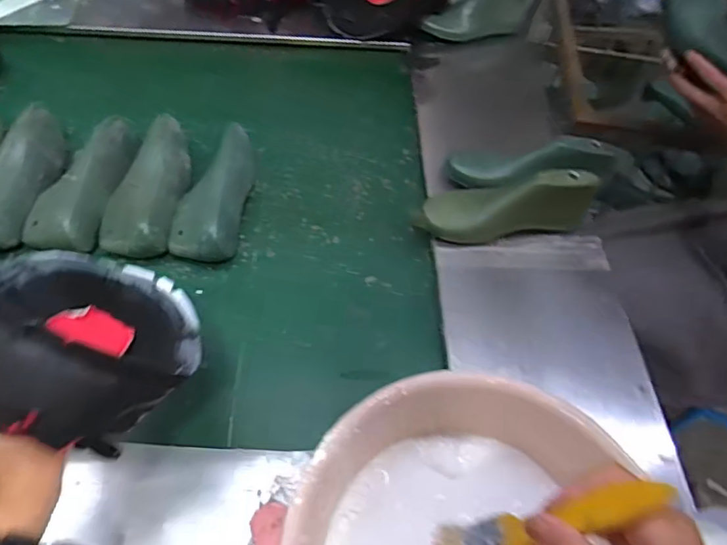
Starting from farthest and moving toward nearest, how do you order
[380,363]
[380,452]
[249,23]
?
1. [249,23]
2. [380,363]
3. [380,452]

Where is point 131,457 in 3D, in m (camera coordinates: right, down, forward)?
(-0.249, 0.198, 0.547)

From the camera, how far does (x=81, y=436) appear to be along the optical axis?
0.384 meters

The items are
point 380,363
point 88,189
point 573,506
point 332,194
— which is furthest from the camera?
point 332,194

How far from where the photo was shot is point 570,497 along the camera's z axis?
30.1 cm

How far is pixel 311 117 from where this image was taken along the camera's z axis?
0.880m

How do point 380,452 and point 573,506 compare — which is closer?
point 573,506

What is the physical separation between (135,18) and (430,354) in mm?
928

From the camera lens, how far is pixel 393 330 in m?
0.666

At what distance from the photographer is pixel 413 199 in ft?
2.610

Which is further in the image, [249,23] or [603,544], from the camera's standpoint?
[249,23]

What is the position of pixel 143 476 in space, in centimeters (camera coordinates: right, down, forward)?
(-22.9, 21.3, 53.2)

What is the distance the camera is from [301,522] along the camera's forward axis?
0.398 m

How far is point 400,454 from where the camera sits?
0.505m

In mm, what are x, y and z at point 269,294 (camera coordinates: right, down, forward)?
(-128, 30, 696)

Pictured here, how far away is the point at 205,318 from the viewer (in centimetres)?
65.0

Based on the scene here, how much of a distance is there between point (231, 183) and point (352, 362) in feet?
1.012

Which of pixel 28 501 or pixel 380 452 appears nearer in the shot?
pixel 28 501

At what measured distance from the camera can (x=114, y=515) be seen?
504 mm

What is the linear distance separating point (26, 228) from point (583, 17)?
4.811 feet

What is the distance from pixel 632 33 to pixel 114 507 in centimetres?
162.2

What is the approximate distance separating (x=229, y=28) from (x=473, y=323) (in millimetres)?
792

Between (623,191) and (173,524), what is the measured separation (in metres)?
0.929
